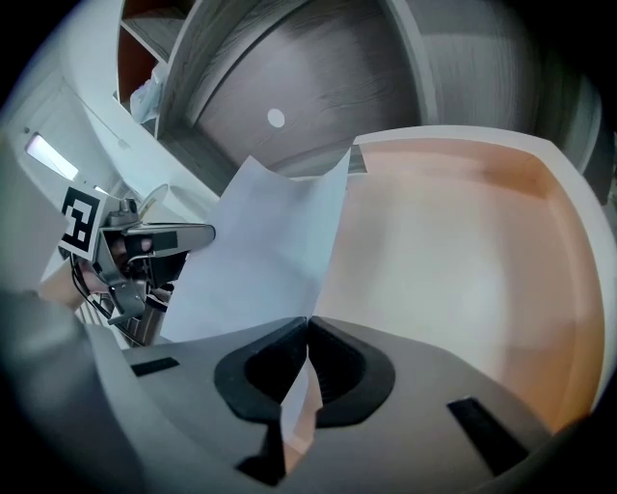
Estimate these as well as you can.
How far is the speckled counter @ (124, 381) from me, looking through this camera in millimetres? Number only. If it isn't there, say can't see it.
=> can't see it
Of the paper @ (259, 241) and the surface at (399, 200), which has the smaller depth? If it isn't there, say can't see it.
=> surface at (399, 200)
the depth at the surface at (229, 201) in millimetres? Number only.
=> 190
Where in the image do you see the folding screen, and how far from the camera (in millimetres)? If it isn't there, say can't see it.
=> can't see it
